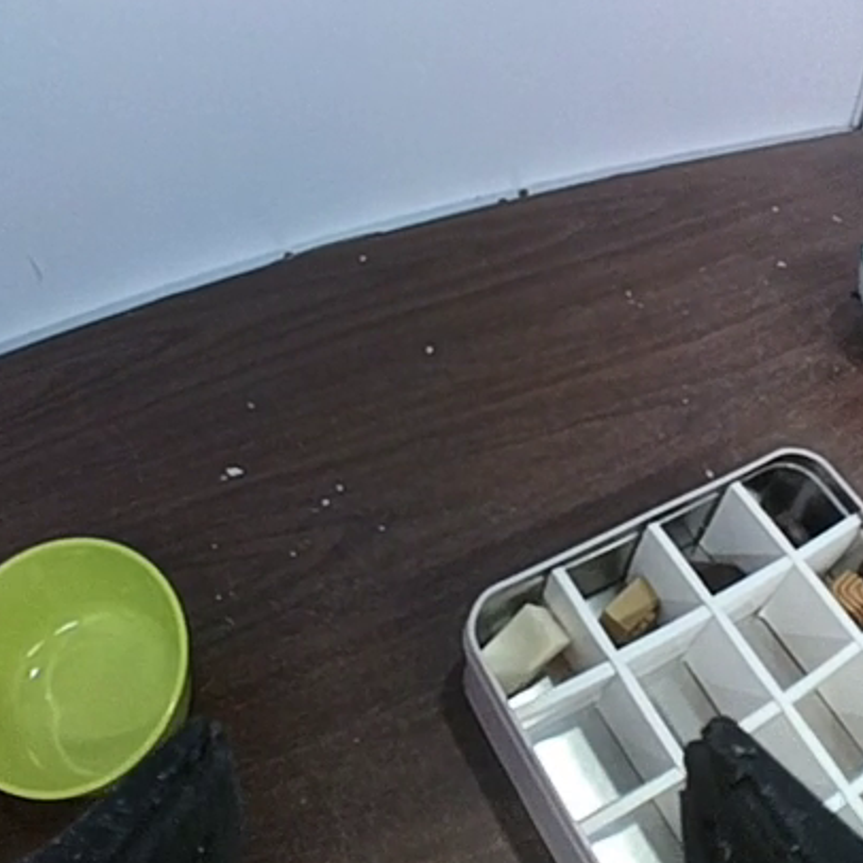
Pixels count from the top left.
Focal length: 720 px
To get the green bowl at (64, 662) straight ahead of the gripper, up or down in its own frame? down
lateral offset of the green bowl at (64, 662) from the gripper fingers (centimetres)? left by 17.8 centimetres
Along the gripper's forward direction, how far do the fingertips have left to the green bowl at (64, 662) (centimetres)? 13.4 centimetres
